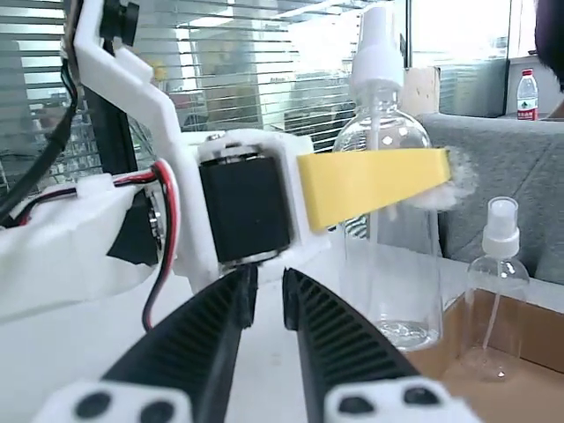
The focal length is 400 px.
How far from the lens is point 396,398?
0.242ft

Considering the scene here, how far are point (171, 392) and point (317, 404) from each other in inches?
1.13

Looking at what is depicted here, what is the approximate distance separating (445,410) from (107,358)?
37.1 cm

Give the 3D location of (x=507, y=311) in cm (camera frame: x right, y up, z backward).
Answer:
(17.0, -7.8, -31.2)

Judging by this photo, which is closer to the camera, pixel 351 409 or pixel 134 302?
pixel 351 409

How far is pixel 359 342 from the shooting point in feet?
0.32

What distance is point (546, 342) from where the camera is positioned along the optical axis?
0.32m

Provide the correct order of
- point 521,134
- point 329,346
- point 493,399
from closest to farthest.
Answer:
point 329,346 < point 493,399 < point 521,134

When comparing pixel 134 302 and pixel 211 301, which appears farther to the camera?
pixel 134 302

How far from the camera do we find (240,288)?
0.12m

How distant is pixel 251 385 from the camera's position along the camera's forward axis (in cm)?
31.5

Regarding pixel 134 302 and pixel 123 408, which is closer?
pixel 123 408

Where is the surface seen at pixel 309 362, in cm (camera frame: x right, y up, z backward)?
(0.5, -3.5, -9.2)

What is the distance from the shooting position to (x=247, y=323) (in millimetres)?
120

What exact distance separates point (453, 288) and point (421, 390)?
436 mm

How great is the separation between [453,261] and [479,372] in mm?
236

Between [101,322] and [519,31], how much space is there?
257.5cm

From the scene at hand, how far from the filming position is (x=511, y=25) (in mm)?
2204

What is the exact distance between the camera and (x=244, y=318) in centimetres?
11.7

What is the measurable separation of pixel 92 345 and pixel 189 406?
1.223 feet

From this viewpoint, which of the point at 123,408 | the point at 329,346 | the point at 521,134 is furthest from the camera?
the point at 521,134

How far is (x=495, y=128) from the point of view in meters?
0.46

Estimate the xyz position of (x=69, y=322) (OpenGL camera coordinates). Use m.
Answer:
(-0.236, -0.119, -0.427)
